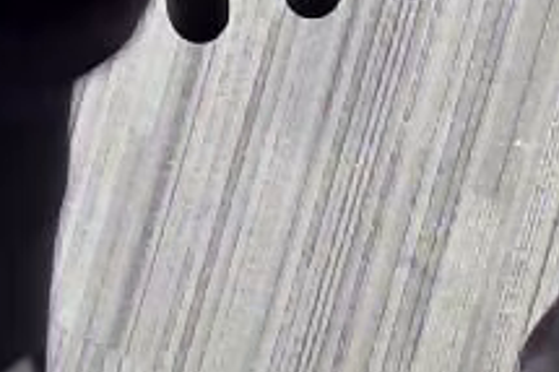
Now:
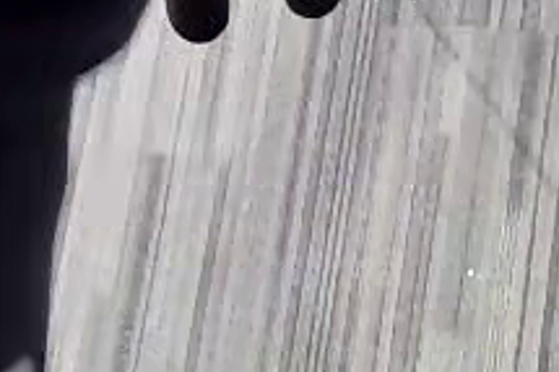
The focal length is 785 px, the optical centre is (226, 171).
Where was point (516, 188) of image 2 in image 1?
out of view
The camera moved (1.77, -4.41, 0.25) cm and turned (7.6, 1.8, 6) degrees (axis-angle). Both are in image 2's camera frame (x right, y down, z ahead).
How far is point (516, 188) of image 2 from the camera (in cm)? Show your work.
Same point in image 1: out of view, so can't triangulate
Estimated depth ~ 59.3 cm
